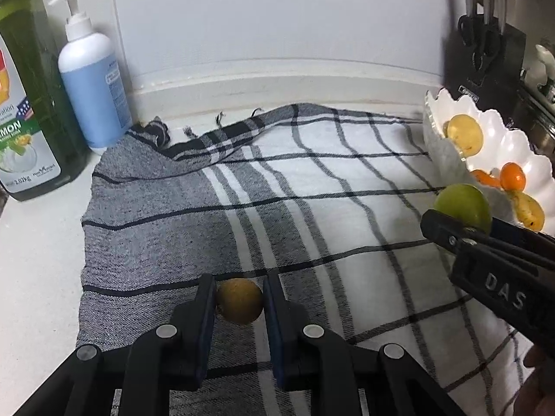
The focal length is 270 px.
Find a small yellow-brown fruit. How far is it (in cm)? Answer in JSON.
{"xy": [240, 302], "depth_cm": 10.6}
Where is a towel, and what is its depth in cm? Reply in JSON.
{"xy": [156, 240], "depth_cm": 19.5}
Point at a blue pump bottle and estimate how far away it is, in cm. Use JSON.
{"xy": [91, 84], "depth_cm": 20.4}
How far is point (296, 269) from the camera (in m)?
0.181
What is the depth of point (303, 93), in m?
0.329
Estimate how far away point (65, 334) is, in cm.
14.7
